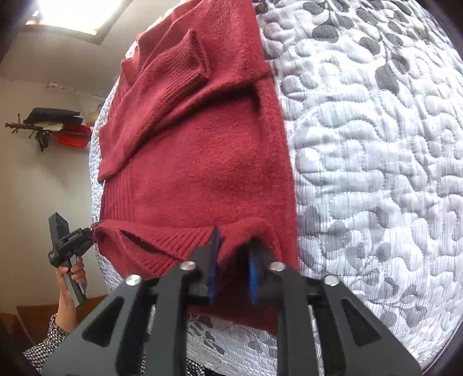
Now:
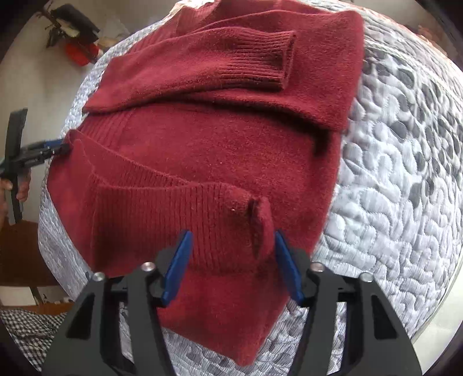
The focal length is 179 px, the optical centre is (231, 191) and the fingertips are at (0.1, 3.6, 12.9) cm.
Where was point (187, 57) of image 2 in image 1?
[142, 100]
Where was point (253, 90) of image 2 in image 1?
[190, 95]
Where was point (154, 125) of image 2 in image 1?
[146, 163]
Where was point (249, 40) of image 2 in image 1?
[170, 59]
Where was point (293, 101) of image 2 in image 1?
[216, 82]
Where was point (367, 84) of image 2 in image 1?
[270, 20]
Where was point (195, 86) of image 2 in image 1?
[154, 119]
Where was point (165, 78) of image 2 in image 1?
[136, 125]
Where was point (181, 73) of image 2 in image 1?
[143, 114]
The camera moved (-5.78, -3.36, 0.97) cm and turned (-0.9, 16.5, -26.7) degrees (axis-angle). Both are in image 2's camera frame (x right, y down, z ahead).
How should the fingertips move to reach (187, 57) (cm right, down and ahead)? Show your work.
In image 1: (142, 100)
Lens distortion: large, but it mostly cancels out here
With the camera's turn undone = (142, 100) rotated by (0.9, -16.5, 26.7) degrees = (132, 32)
Disparity in x = 132 - 187 = -55 px
Pixels from centre = 132 - 231 = -99 px
Depth = (focal length * move right - pixels from centre * move ahead) / disparity = (179 * (-5.78) - (-99) * 0.97) / (-55) = (-1034.62 - (-96.03)) / (-55) = -938.59 / (-55) = 17.1 cm
Right of the camera ~ -5.6 cm
Down from the camera ~ -16.7 cm
Offset = (right, down, depth) - fingertips = (-5.6, -16.7, 17.1) - (0.1, 3.6, 12.9) = (-5.7, -20.3, 4.2) cm
Between the fingers? no
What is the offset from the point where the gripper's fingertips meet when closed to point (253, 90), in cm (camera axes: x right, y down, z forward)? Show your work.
In image 1: (190, 95)
Lens distortion: large, but it mostly cancels out here
With the camera's turn undone = (190, 95) rotated by (0.9, -16.5, 26.7) degrees = (187, 63)
Disparity in x = 187 - 253 = -66 px
Pixels from centre = 187 - 231 = -44 px
Depth = (focal length * move right - pixels from centre * move ahead) / disparity = (179 * (-5.78) - (-44) * 0.97) / (-66) = (-1034.62 - (-42.68)) / (-66) = -991.94 / (-66) = 15.0 cm
Right of the camera ~ 2.1 cm
Down from the camera ~ -9.6 cm
Offset = (right, down, depth) - fingertips = (2.1, -9.6, 15.0) - (0.1, 3.6, 12.9) = (2.0, -13.2, 2.1) cm
Between the fingers? no
